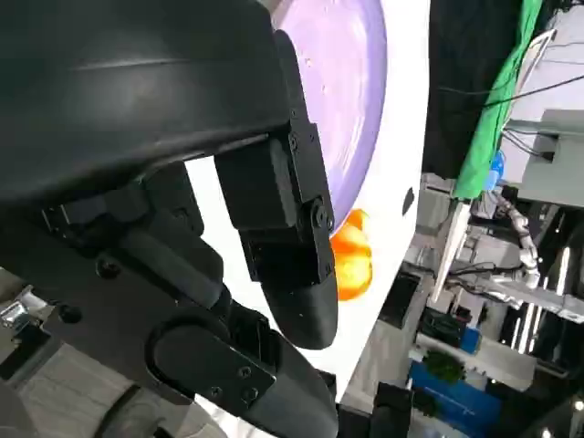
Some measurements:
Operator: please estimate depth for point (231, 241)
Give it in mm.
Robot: 254 mm
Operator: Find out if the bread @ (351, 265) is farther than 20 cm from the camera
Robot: yes
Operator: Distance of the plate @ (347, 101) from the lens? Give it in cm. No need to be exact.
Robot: 31 cm
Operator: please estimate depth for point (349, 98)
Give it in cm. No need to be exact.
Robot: 31 cm
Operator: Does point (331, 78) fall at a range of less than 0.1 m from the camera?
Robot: no
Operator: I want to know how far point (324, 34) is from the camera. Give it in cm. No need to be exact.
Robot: 25 cm
